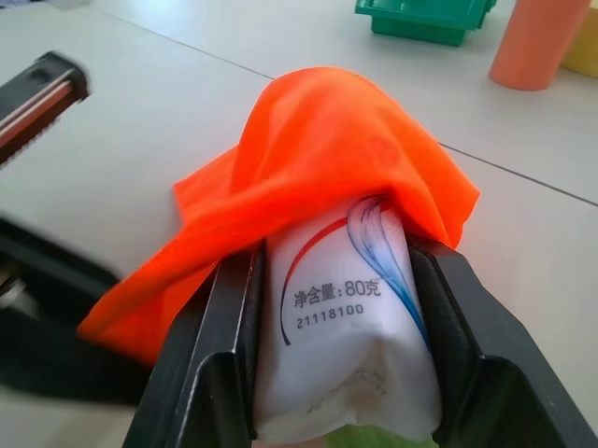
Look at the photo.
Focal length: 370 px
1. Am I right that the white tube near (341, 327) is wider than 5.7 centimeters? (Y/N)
N
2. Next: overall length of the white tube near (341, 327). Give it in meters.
Looks like 0.042 meters.
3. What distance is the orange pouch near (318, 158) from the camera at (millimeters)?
Roughly 80 millimeters.
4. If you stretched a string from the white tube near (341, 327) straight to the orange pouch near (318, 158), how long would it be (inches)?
I get 1.5 inches.
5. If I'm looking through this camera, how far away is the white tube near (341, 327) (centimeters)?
Approximately 5.9 centimeters.
